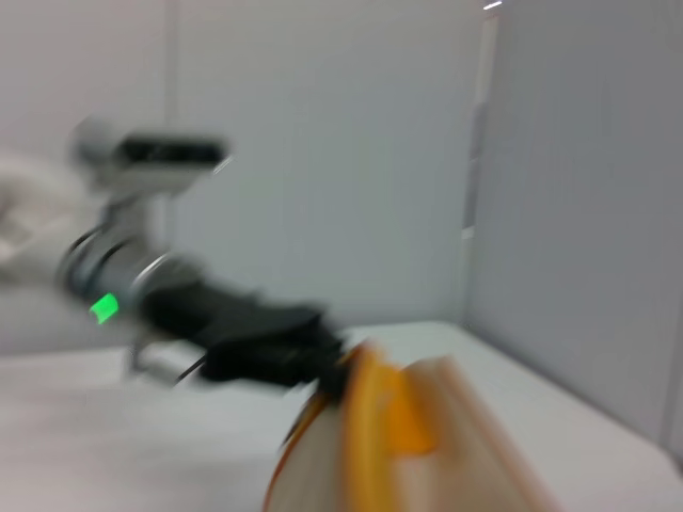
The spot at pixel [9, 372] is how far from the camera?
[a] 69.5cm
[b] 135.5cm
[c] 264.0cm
a
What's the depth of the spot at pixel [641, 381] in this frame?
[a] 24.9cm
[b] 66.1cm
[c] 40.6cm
b
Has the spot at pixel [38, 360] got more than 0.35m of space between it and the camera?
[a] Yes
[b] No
a
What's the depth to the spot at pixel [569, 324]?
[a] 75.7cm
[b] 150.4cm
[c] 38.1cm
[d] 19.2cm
a
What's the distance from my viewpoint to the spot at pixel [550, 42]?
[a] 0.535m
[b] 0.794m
b
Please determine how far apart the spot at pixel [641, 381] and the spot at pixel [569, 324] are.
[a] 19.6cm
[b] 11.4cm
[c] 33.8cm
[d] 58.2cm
b
